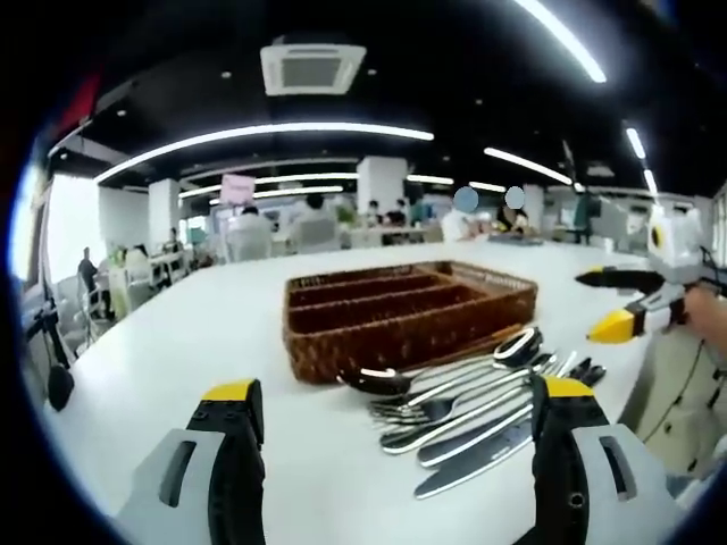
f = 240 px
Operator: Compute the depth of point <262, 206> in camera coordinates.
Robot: 4.4 m
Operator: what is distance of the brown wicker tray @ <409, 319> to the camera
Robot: 0.2 m
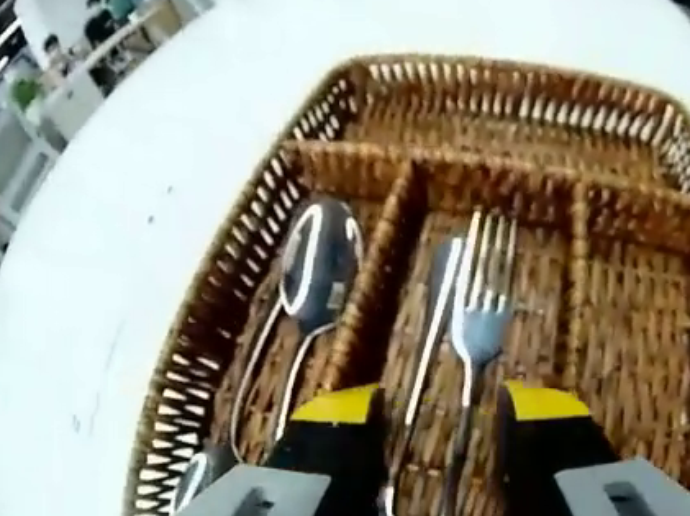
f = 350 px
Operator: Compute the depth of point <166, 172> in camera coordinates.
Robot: 0.3 m
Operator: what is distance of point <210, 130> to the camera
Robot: 0.3 m
